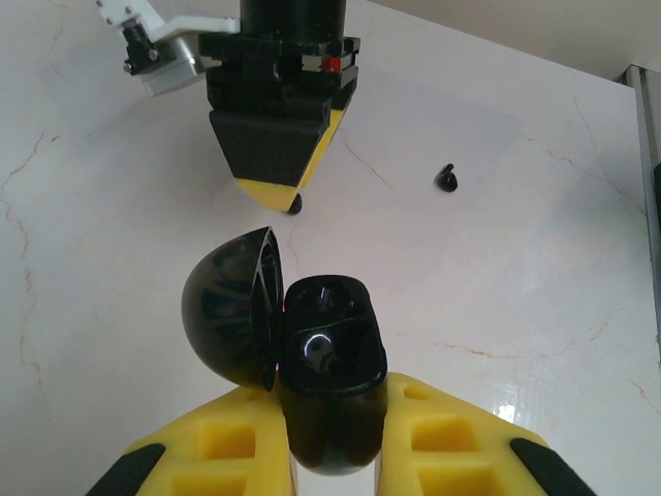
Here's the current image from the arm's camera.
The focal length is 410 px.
**Distance of the spot at 171,168 relative to the spot at 565,84?
(a) 455 mm (b) 967 mm (c) 2054 mm**
(a) 455 mm

**Distance of the spot at 103,424 relative to the spot at 527,407?
(a) 239 mm (b) 113 mm (c) 164 mm**
(a) 239 mm

**Distance of the spot at 632,429 relative to the spot at 45,458?
(a) 229 mm (b) 326 mm**
(b) 326 mm

